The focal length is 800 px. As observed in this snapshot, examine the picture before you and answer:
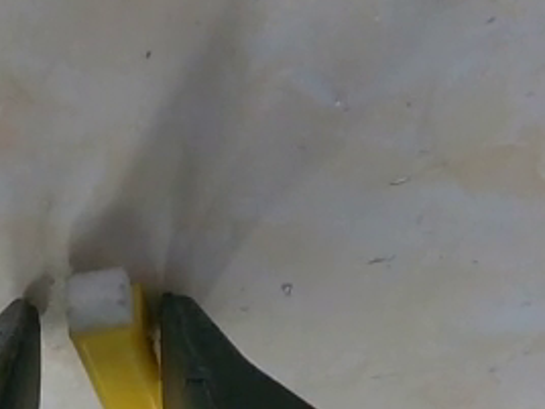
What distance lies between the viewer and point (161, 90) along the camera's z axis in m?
0.120

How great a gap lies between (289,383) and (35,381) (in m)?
0.057

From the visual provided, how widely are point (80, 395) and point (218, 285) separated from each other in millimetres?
40

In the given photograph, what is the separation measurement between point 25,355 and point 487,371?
0.100 m

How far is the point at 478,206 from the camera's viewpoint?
0.478ft

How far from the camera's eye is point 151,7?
0.112 m

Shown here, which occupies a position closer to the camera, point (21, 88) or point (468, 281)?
point (21, 88)

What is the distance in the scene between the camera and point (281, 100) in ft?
0.411

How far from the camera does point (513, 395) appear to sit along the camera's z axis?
0.181 meters

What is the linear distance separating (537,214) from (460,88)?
3.2cm

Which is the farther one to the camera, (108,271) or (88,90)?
(108,271)

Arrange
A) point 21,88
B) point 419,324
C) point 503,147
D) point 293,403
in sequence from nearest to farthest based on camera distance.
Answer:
1. point 293,403
2. point 21,88
3. point 503,147
4. point 419,324

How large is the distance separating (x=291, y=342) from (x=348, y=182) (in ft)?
0.129

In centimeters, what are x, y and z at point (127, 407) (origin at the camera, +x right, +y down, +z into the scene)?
(-2.8, 3.9, 15.2)

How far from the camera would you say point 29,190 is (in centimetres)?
12.7

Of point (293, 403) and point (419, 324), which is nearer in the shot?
point (293, 403)

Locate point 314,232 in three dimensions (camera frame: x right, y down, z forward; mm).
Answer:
(7, 5, 143)

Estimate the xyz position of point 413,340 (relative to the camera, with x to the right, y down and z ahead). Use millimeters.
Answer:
(27, 27, 165)

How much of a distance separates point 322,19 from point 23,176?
2.07 inches

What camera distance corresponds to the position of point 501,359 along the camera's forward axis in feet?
0.566

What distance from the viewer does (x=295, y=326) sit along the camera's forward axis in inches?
6.20

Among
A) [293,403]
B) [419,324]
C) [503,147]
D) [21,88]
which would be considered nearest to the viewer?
[293,403]

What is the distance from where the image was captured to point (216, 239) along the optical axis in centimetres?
14.1
